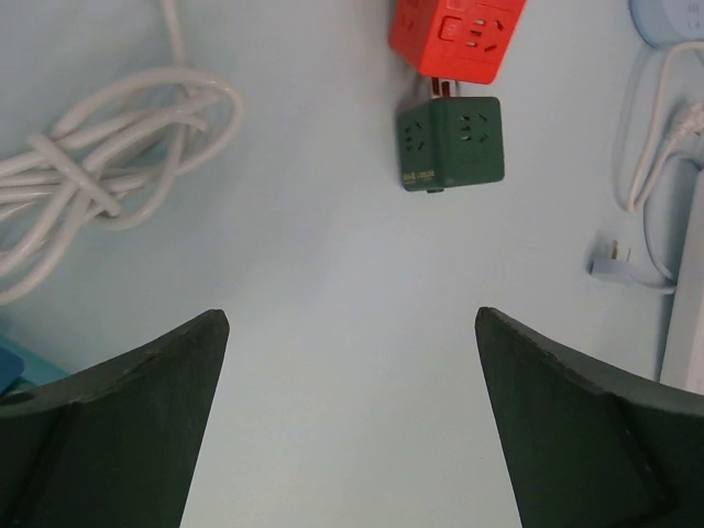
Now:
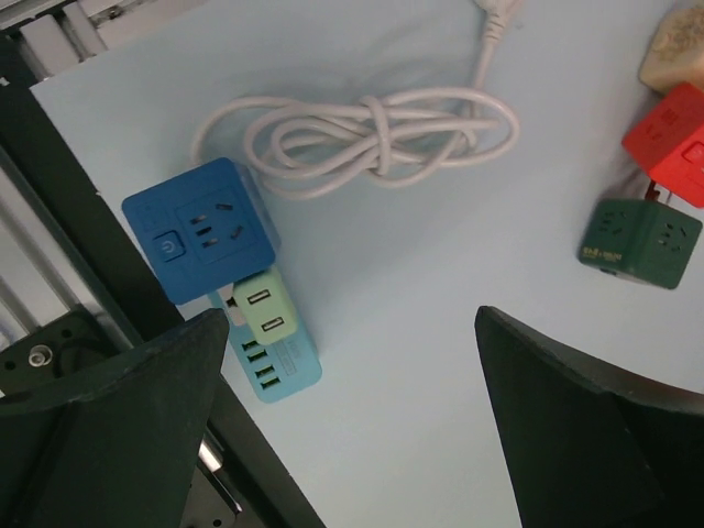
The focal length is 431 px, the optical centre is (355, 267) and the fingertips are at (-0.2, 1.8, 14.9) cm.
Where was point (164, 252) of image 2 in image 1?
out of view
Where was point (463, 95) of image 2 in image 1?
[146, 81]
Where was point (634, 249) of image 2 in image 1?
[442, 158]
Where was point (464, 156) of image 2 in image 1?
[204, 146]
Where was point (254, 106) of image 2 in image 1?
out of view
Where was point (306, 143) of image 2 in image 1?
out of view
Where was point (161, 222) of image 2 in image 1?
out of view
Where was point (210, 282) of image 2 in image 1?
out of view
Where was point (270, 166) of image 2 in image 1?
out of view
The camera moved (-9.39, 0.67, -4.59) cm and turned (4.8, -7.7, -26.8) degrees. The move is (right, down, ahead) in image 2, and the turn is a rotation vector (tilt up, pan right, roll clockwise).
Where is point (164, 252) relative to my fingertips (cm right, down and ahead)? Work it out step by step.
Same point in image 1: out of view, so can't triangulate
Depth ~ 20.7 cm
Right of the camera = (x - centre x) * depth / focal length = (164 - 355) * 20.7 / 431 = -9.2 cm
Down from the camera = (y - centre y) * depth / focal length = (252 - 267) * 20.7 / 431 = -0.7 cm
From the fingertips = (right, down, depth) - fingertips = (-9.2, -0.7, 20.7) - (-0.2, 1.8, 14.9) = (-9.0, -2.5, 5.8) cm
Between the fingers? no
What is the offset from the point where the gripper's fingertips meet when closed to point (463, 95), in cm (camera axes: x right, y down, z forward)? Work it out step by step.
Same point in image 1: (146, 81)
Lens distortion: small
With the camera's turn undone = (146, 81) rotated by (-4.8, 7.7, 26.8) degrees = (306, 73)
Parallax in x = 306 - 463 = -157 px
Pixels from centre = 306 - 355 = -49 px
Depth = (focal length * move right - pixels from centre * move ahead) / parallax = (431 * (-9.39) - (-49) * (-4.59)) / (-157) = (-4047.09 - 224.91) / (-157) = -4272 / (-157) = 27.2 cm
Right of the camera = (x - centre x) * depth / focal length = (463 - 355) * 27.2 / 431 = 6.8 cm
Down from the camera = (y - centre y) * depth / focal length = (95 - 267) * 27.2 / 431 = -10.9 cm
From the fingertips = (right, down, depth) - fingertips = (6.8, -10.9, 27.2) - (-0.2, 1.8, 14.9) = (7.0, -12.7, 12.3) cm
Between the fingers? no
